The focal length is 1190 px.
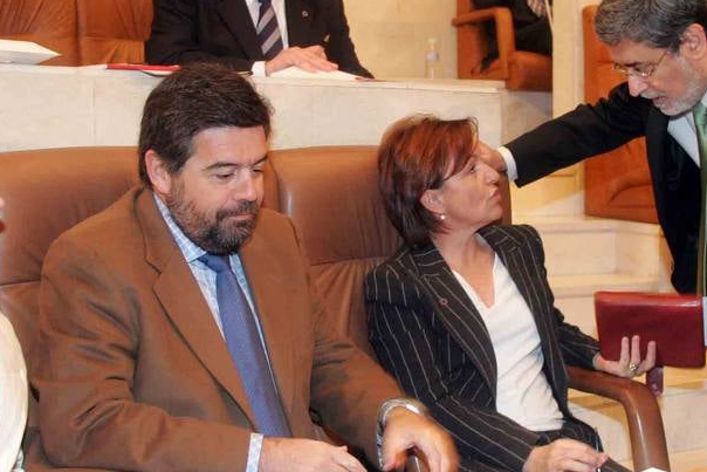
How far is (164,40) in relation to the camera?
10.2ft

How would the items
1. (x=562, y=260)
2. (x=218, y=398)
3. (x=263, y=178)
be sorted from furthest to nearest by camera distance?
(x=562, y=260), (x=263, y=178), (x=218, y=398)

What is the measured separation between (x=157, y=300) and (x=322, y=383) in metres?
0.36

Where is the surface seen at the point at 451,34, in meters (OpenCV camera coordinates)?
(0.51, -1.04, 6.13)

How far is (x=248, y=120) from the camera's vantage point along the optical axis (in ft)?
6.22

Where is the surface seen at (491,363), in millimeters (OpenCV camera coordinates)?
(252, 233, 2180)

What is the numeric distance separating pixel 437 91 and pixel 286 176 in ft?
1.84

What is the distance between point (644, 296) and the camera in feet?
7.27

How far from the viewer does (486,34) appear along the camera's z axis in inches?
211

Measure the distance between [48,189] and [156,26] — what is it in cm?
129

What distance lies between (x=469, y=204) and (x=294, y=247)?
365 millimetres

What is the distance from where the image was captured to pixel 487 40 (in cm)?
536

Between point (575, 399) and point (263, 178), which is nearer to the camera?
point (263, 178)

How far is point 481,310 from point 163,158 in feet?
2.28

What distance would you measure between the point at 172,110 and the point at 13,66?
481 mm

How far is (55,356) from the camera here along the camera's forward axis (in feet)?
5.80

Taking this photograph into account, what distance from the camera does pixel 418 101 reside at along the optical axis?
2.67 meters

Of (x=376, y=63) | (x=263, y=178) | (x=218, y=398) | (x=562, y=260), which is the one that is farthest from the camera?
(x=376, y=63)

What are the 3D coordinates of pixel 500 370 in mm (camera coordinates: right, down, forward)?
(277, 253, 2237)

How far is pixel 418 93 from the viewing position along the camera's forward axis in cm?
267

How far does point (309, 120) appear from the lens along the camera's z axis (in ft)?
8.37

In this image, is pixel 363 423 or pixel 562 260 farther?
pixel 562 260
